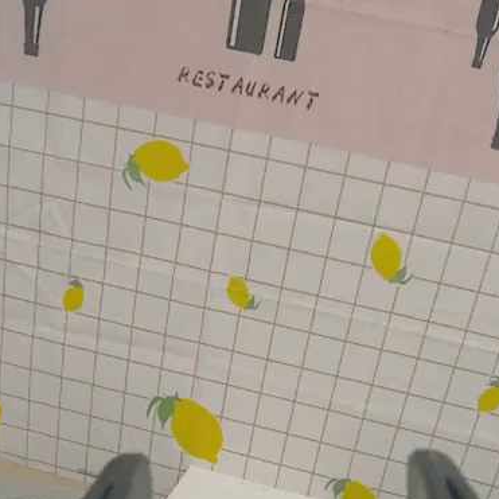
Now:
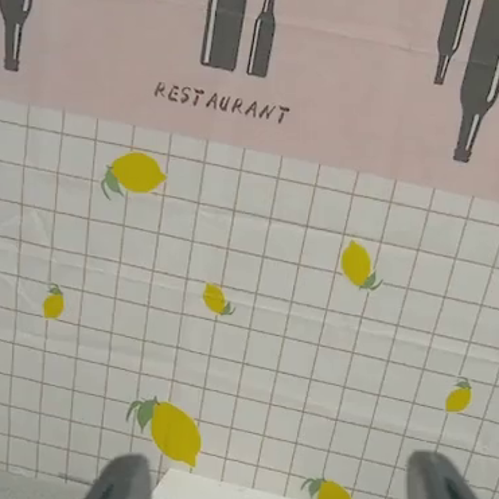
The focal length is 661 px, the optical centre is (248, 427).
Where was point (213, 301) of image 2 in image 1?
[237, 295]
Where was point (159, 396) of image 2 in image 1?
[180, 392]
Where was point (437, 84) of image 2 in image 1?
[475, 67]
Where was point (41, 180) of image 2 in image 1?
[61, 169]
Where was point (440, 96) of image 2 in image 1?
[478, 80]
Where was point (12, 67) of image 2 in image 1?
[32, 52]
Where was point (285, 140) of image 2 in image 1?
[314, 127]
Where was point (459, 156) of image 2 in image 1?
[497, 144]
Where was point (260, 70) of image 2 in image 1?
[288, 54]
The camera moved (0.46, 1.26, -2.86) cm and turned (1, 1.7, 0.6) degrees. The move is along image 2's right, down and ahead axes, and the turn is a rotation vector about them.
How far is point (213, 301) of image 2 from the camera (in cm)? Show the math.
Same point in image 1: (237, 295)
Lens distortion: small
Corrected for the turn = (237, 295) rotated by (-1, -1.7, -0.6) degrees = (216, 307)
Shift in y = 307 - 301 = 6 px, too small to triangulate
Estimated depth ≈ 93.2 cm
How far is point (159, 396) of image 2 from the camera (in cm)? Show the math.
Same point in image 1: (180, 392)
Lens distortion: small
Corrected for the turn = (180, 392) rotated by (-1, -1.7, -0.6) degrees = (160, 404)
Shift in y = 404 - 396 = 8 px, too small to triangulate
Estimated depth ≈ 99.5 cm
